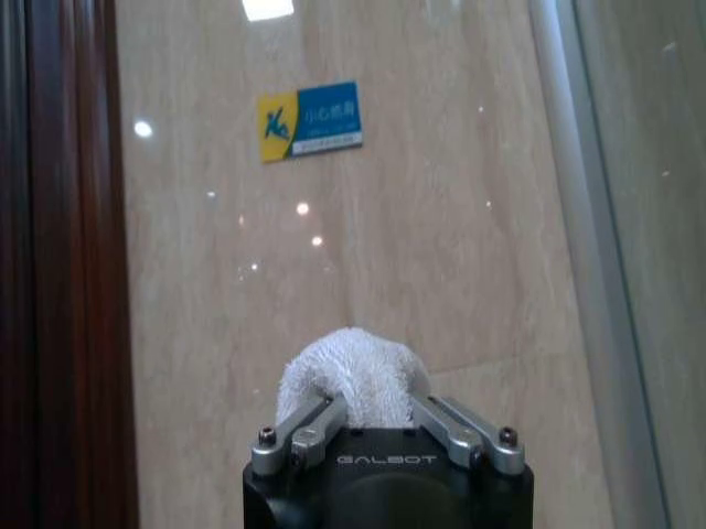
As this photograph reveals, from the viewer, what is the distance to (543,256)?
39.8cm

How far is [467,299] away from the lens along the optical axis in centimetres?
39.1

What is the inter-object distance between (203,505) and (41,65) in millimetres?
459

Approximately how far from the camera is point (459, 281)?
394 millimetres

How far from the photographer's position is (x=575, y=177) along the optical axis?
40.8 centimetres

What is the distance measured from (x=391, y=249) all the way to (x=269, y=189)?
0.145 m

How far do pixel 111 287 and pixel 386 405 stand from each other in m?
0.352

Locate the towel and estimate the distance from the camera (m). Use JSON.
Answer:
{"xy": [350, 376], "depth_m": 0.162}

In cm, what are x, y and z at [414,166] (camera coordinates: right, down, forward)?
(6.4, -8.8, 40.8)

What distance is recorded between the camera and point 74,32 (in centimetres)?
42.3

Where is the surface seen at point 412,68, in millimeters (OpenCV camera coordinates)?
(64, -177, 422)

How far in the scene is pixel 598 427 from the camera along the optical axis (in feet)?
1.230

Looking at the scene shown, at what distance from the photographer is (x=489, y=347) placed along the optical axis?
0.386 meters

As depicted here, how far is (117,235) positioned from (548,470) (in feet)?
1.629

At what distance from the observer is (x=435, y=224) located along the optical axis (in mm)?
401
